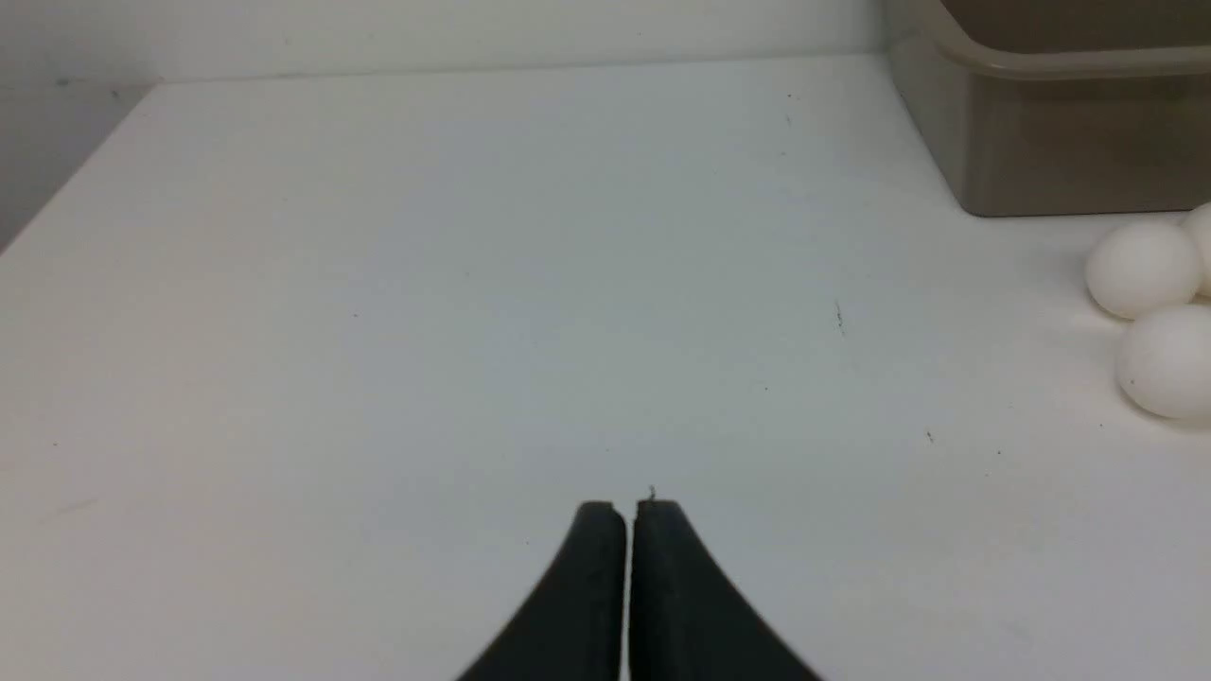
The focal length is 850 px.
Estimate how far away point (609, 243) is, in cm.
40.7
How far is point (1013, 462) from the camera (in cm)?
30.2
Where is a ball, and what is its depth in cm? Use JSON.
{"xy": [1162, 370], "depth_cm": 29.4}
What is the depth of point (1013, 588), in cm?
26.5
